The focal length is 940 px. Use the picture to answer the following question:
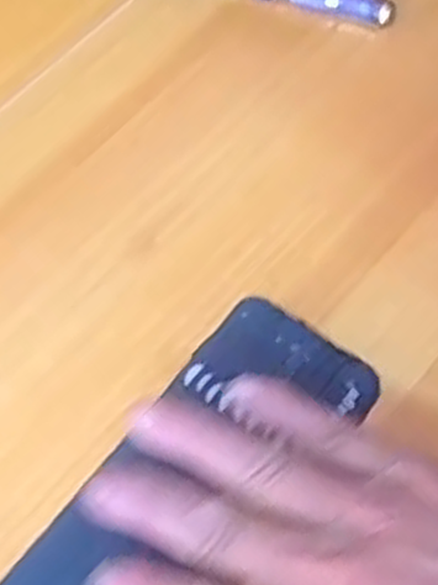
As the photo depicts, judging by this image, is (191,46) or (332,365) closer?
(332,365)

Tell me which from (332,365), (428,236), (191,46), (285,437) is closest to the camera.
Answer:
(285,437)

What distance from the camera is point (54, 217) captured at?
433 millimetres

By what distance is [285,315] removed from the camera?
15.57 inches

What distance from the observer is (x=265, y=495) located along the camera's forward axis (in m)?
0.304

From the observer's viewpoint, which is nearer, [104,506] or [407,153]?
[104,506]

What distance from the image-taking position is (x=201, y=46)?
471mm

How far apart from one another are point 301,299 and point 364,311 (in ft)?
0.090

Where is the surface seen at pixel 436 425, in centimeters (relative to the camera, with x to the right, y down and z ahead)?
(8.6, 5.3, 37.5)

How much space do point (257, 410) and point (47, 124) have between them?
0.671ft

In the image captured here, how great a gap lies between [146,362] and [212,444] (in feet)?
0.281

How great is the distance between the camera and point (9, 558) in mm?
372

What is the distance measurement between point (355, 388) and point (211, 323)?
2.65 inches

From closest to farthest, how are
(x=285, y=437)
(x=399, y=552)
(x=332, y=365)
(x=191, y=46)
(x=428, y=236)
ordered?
(x=399, y=552)
(x=285, y=437)
(x=332, y=365)
(x=428, y=236)
(x=191, y=46)

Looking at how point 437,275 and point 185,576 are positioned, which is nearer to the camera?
point 185,576

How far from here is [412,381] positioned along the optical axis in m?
0.385

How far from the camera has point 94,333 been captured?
15.94 inches

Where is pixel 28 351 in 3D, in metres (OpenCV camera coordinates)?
(-0.080, 0.024, 0.406)

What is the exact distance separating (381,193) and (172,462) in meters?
0.174

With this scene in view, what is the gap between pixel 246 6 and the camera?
47.9 centimetres

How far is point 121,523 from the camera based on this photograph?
316mm

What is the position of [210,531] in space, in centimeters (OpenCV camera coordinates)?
(-0.3, 7.5, 30.5)

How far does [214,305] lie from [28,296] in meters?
0.082
